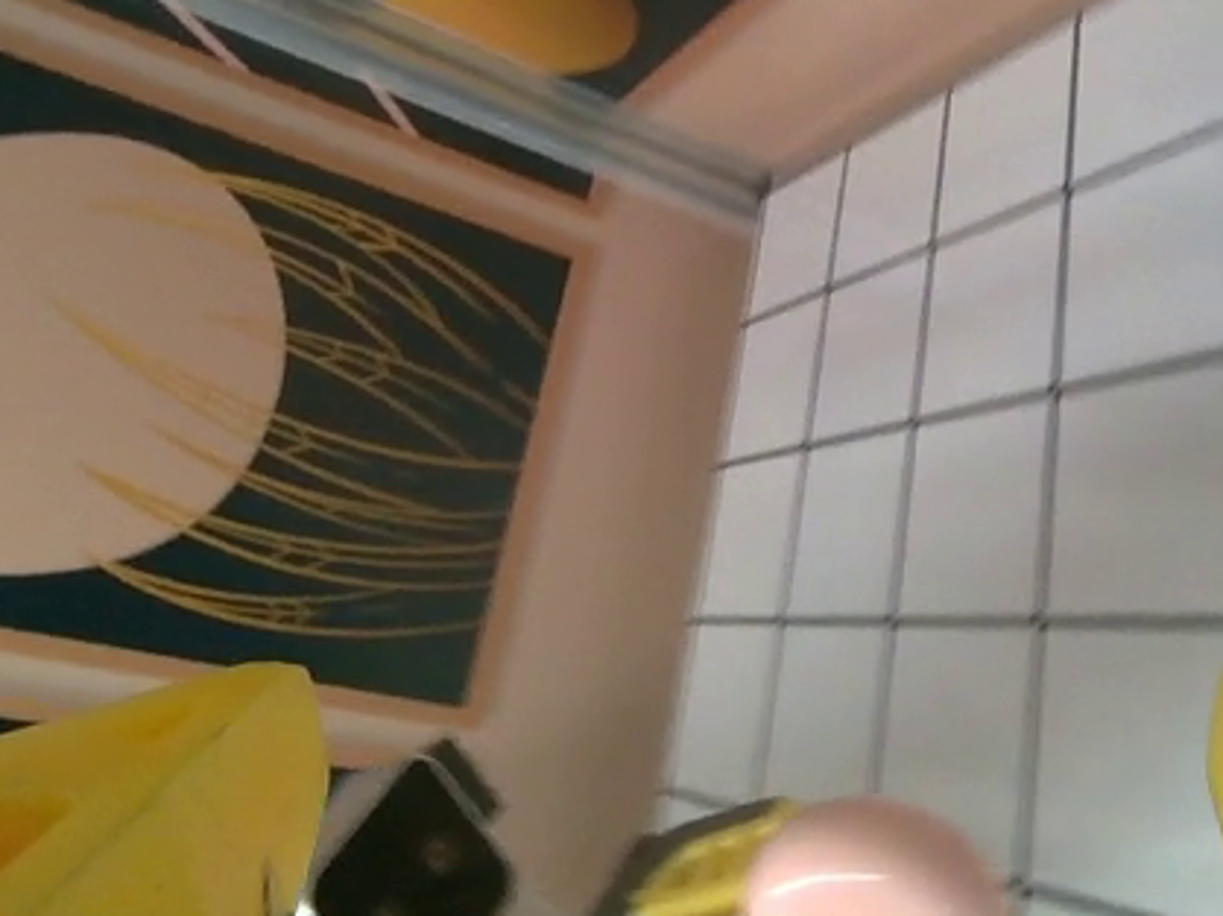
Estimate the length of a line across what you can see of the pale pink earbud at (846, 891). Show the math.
Physical size ≈ 4.5 cm
Edges: (747, 891), (1002, 891)
Size in pixels = 1002 - 747 = 255 px
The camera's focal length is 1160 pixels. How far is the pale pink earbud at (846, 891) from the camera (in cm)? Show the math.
Depth = focal length × physical size / size in pixels = 1160 × 4.5 / 255 = 20.5 cm
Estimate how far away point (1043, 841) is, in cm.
43.9
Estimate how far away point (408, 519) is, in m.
0.725
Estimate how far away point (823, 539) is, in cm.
63.4
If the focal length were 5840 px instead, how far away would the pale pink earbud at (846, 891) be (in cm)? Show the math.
Depth = focal length × physical size / size in pixels = 5840 × 4.5 / 255 = 103.1 cm
